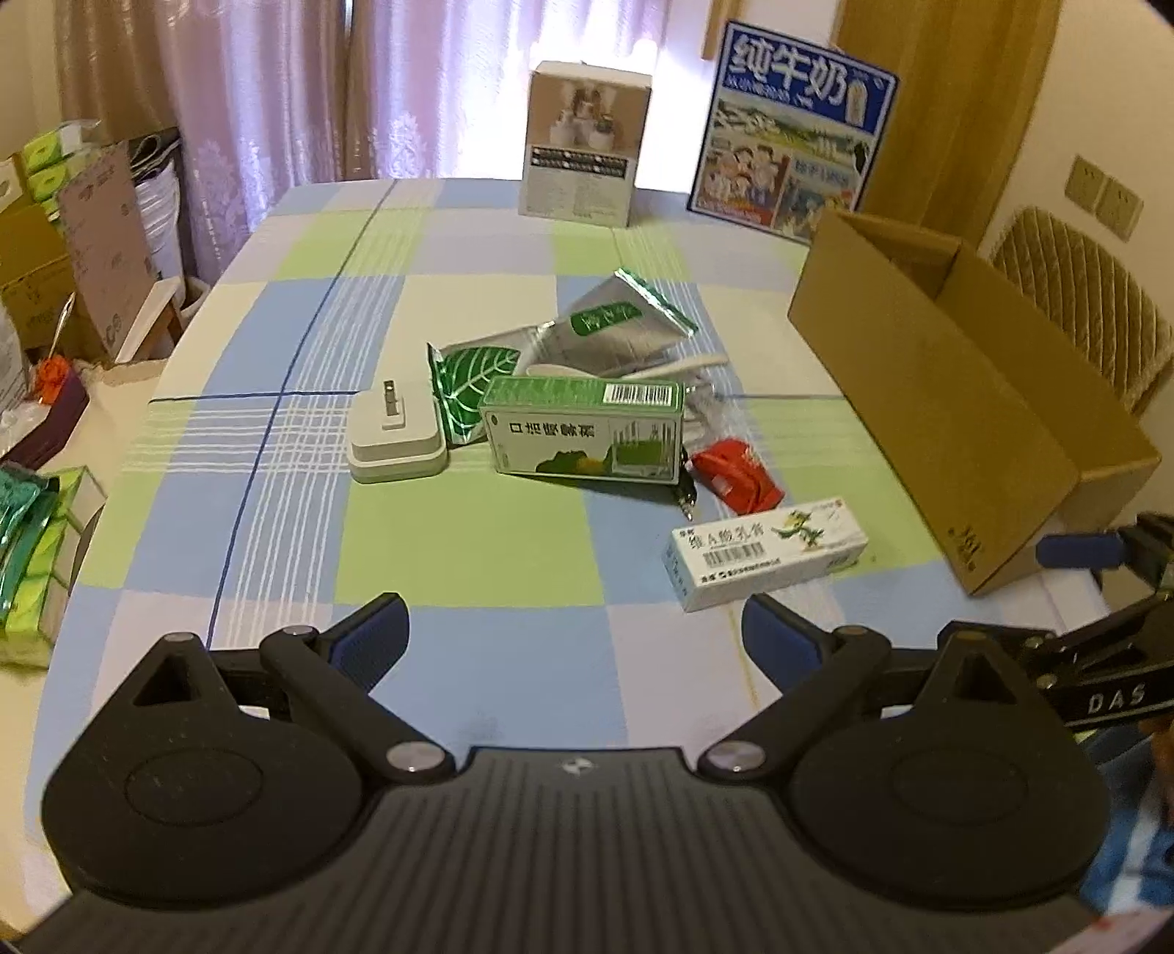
1. Counting pixel columns from the left edge, does the white plug adapter come before the middle column?
Yes
2. In a smallest-to-largest lineup, would putting the green carton at (588, 434) after the blue milk carton at (797, 140) be a mistake?
Yes
